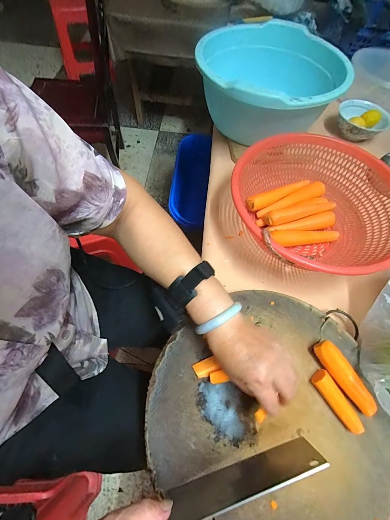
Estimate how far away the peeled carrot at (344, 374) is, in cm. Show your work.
Opposite edges: (318, 342), (375, 413)
True span ≈ 13.8 cm
Span in the image = √((375 − 318)² + (413 − 342)²) = 91 px
Focal length ≈ 230 px
Depth = focal length × true span ÷ span in the image = 230 × 13.8 ÷ 91 = 34.9 cm
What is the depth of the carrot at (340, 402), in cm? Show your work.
Opposite edges: (315, 372), (362, 433)
True span ≈ 11.3 cm
Span in the image = √((362 − 315)² + (433 − 372)²) = 77 px
Depth = focal length × true span ÷ span in the image = 230 × 11.3 ÷ 77 = 33.8 cm
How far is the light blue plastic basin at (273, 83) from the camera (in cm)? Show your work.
Opposite edges: (200, 72), (354, 73)
True span ≈ 39.7 cm
Span in the image = √((354 − 200)² + (73 − 72)²) = 154 px
Depth = focal length × true span ÷ span in the image = 230 × 39.7 ÷ 154 = 59.3 cm
